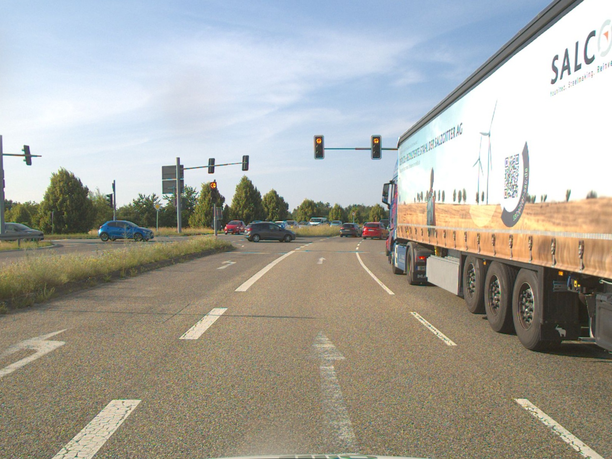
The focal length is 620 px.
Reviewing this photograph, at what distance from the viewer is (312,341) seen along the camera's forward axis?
8.10 meters

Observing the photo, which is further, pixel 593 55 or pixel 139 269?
pixel 139 269

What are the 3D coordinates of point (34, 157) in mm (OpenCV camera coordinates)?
(-20653, -5250, 46557)

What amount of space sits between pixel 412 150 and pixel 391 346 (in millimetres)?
9161

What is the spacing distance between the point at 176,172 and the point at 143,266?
140ft

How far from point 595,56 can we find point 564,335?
2964 millimetres

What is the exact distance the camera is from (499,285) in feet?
30.4

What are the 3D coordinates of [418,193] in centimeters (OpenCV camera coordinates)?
(275, -84, 1516)

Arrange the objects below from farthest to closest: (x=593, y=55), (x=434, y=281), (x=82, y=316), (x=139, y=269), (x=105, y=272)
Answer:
(x=139, y=269) > (x=105, y=272) > (x=434, y=281) > (x=82, y=316) > (x=593, y=55)

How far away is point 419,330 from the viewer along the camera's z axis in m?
9.13

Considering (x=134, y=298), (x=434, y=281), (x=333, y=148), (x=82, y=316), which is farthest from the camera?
(x=333, y=148)

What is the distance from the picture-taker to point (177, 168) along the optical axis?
200ft

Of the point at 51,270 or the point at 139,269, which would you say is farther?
the point at 139,269

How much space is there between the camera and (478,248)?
1016 centimetres

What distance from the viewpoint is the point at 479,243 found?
32.8 ft

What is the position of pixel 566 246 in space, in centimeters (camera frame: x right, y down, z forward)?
(280, 18, 669)

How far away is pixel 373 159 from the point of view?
39.5 m

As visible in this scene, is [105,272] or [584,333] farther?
[105,272]

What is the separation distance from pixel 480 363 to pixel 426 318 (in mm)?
3233

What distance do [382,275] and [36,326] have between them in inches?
458

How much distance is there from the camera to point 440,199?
12.7 meters

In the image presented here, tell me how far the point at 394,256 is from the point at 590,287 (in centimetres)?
1306

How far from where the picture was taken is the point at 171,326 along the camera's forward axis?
9.11 meters
